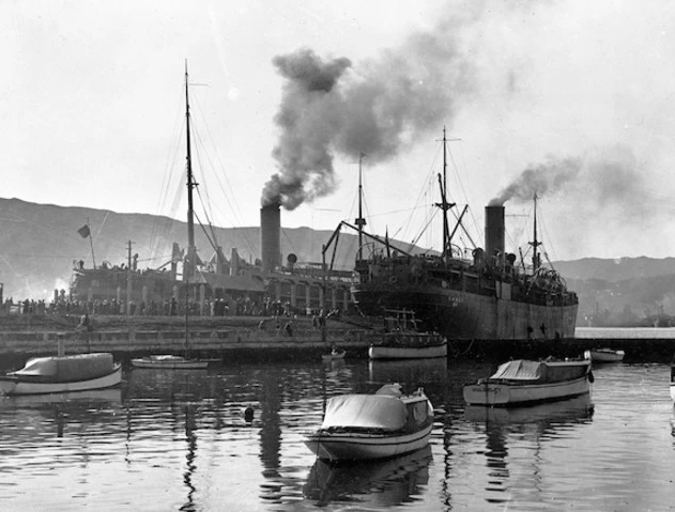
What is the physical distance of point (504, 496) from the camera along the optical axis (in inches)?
1272

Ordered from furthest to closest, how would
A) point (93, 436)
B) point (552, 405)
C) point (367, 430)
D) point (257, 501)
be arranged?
point (552, 405), point (93, 436), point (367, 430), point (257, 501)

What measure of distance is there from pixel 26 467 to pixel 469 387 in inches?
1143

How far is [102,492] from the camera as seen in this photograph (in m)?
32.8

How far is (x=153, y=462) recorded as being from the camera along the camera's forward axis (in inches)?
1530

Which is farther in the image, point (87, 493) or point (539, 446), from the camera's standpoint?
point (539, 446)

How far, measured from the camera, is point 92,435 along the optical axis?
46.8 m

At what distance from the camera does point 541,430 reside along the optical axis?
1980 inches

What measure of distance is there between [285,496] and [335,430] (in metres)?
7.00

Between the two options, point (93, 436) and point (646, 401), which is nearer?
point (93, 436)

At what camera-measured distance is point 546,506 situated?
30.5 metres

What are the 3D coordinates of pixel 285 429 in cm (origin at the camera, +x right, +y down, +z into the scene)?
(-242, 801, 4919)

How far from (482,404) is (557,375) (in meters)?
7.76

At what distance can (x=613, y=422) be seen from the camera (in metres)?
53.7

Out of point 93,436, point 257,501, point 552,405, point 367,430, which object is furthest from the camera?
point 552,405

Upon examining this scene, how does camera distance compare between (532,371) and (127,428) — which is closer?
(127,428)

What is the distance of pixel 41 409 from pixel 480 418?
23754mm

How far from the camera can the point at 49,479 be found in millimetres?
35085

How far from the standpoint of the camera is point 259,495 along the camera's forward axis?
32214mm

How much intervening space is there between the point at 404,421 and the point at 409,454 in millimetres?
1374

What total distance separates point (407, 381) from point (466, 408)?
63.9 ft

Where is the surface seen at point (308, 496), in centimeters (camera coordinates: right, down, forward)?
(-87, 728, 3216)

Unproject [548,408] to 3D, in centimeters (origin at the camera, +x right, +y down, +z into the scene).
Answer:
(1216, 883, 6123)
